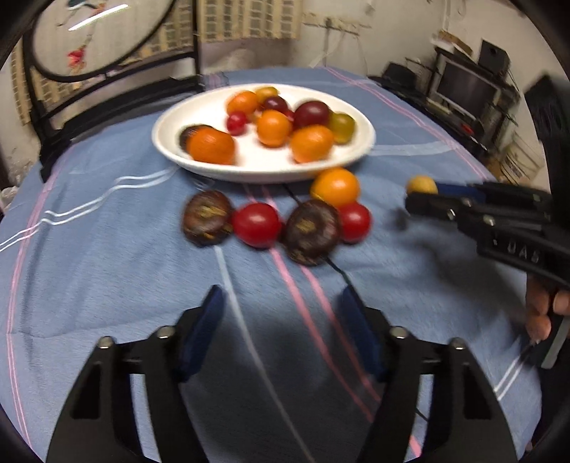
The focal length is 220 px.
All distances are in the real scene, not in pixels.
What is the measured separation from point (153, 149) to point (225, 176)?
0.476ft

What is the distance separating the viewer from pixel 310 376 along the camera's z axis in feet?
0.334

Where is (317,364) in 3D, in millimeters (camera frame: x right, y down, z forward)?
(20, 73, 106)

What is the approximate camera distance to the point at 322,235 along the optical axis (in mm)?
131

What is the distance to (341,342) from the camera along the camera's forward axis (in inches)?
4.52

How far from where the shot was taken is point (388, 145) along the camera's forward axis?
0.857 ft

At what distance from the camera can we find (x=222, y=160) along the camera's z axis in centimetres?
17.3

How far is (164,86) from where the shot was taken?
281 mm

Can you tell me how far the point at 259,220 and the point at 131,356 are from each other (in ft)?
0.342

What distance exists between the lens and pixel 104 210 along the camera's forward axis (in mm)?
162

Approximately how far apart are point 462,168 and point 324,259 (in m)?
0.291

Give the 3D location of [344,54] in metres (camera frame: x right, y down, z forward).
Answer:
(0.345, -0.990, 0.867)

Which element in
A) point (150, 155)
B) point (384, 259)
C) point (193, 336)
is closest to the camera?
point (193, 336)

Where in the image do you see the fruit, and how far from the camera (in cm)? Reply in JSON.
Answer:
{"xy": [421, 185], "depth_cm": 13.2}

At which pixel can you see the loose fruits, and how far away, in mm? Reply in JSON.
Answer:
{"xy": [257, 224], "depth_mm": 136}

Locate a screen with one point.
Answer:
(463, 89)

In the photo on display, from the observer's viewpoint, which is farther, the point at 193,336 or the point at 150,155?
the point at 150,155

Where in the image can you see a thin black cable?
(338, 271)

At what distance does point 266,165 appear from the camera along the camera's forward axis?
202mm

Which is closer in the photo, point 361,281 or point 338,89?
point 361,281

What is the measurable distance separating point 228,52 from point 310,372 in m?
1.157
